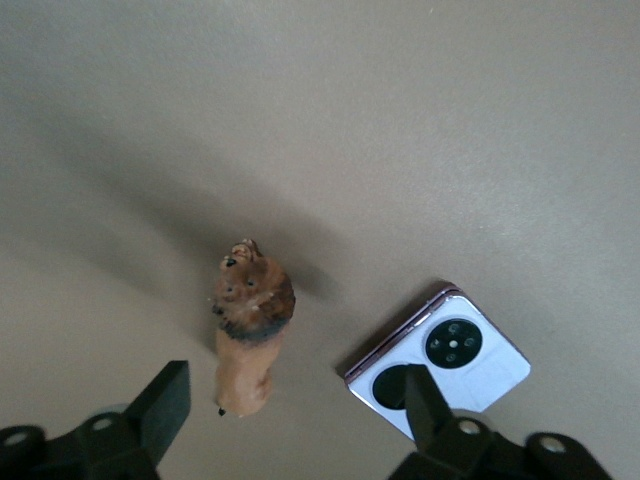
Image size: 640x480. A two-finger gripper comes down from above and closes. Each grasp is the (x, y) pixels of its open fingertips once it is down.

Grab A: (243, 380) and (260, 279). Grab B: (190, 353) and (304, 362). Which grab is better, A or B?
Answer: B

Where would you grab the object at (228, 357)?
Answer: [[198, 321], [304, 341]]

